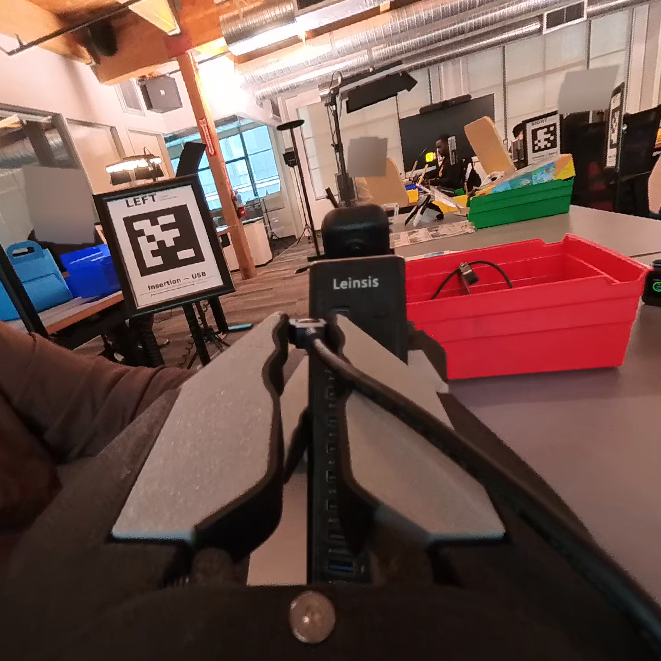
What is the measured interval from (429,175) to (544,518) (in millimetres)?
5035

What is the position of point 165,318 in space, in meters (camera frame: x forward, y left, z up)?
(4.275, 1.898, 0.114)

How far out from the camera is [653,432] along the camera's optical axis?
316 millimetres

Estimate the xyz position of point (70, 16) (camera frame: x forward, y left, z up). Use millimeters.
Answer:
(4133, 2777, 3298)

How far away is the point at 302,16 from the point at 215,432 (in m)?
4.969

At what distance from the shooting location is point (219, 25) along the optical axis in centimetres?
435.5

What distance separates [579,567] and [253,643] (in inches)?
1.98

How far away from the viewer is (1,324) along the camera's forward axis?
1.271 feet

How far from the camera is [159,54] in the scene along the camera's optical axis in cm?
456.5

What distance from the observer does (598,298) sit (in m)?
0.376

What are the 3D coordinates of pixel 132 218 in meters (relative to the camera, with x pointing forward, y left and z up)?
(0.888, 0.465, 0.257)

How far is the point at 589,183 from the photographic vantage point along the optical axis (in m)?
2.555

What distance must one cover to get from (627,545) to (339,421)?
251 mm

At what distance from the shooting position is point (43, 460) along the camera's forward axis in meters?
0.369

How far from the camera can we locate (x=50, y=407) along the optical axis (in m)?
0.378

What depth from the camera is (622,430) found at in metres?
0.324
